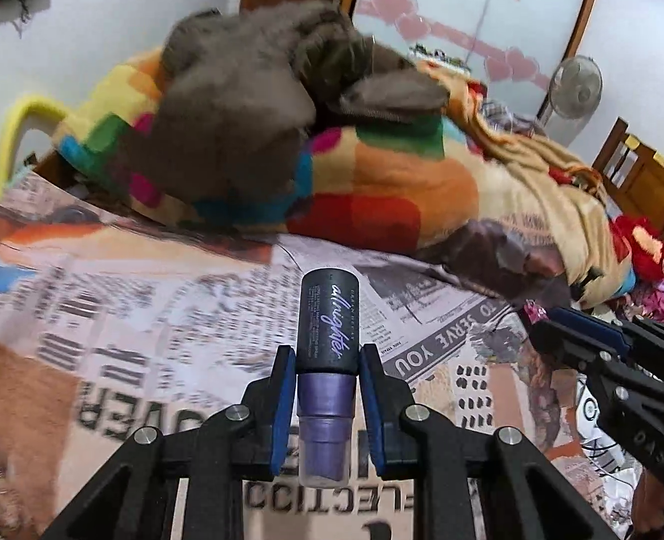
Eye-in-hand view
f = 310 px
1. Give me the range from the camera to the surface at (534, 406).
12.8 in
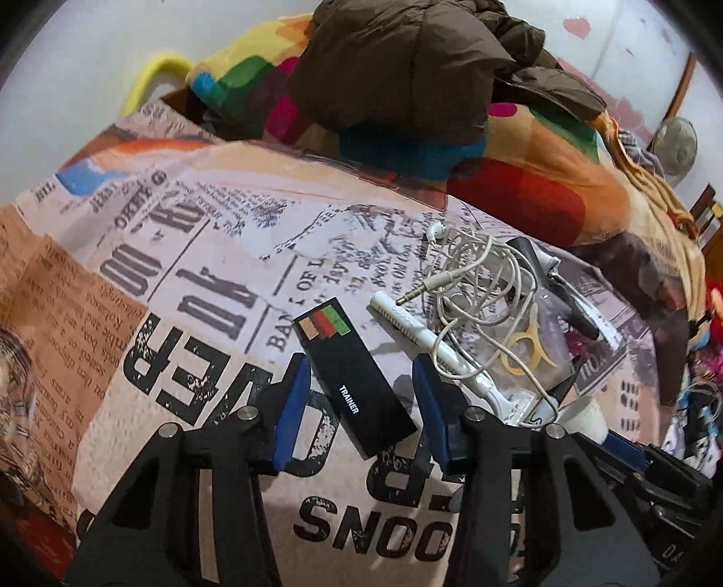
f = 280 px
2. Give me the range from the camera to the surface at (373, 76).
6.9 in
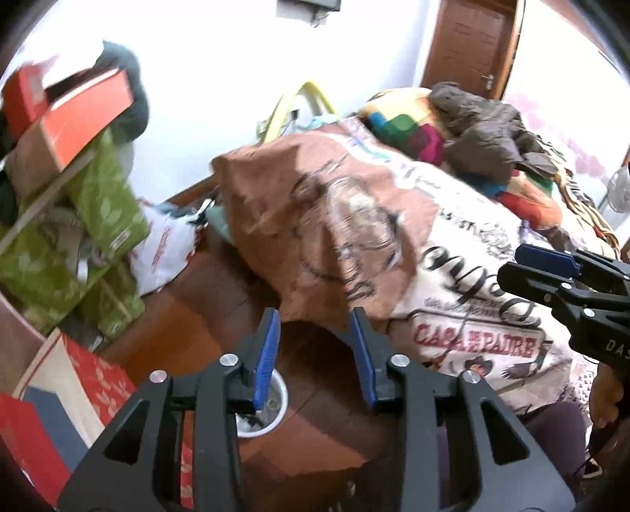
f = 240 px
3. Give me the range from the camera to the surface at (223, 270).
33.4 in
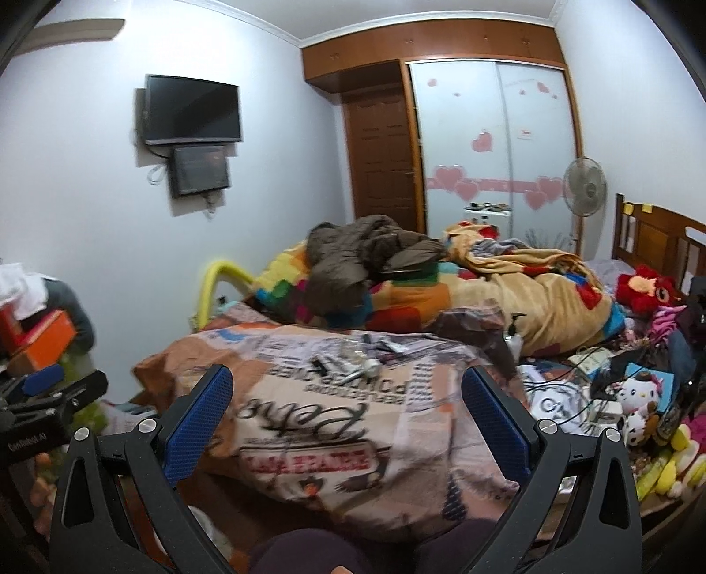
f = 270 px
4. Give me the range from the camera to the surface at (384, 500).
14.2 in
